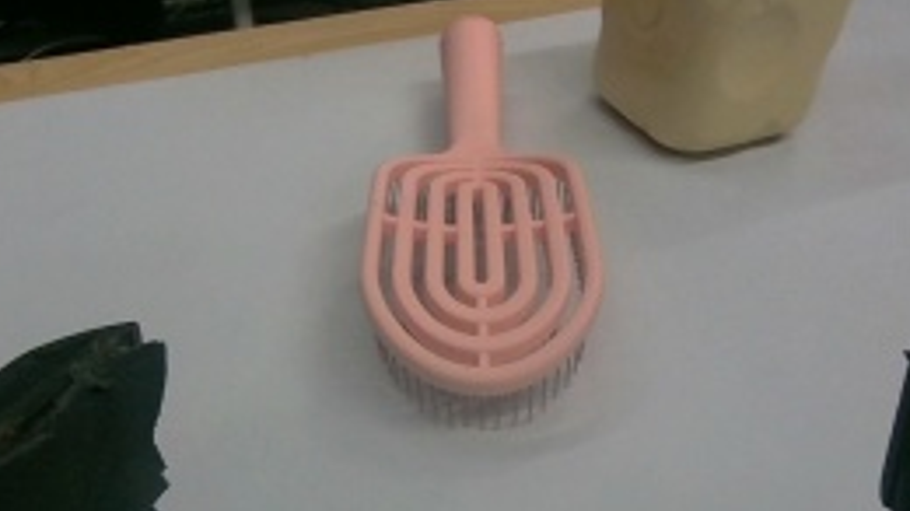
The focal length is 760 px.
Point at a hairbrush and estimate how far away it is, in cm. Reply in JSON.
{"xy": [477, 260], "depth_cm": 24.1}
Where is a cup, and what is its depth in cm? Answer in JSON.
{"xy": [729, 15], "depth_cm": 29.1}
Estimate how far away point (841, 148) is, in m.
0.350
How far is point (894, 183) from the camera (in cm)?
33.0
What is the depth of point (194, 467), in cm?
21.5
